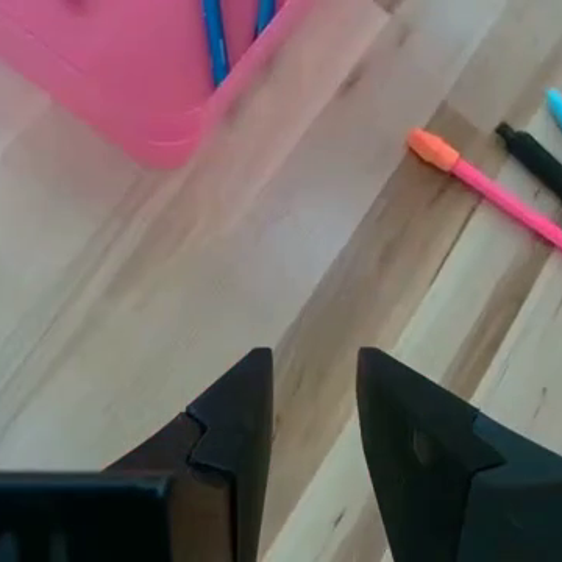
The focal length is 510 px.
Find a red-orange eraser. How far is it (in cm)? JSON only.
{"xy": [426, 145], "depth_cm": 23.4}
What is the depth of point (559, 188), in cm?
25.1
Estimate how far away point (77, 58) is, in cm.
21.1
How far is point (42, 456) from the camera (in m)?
0.19
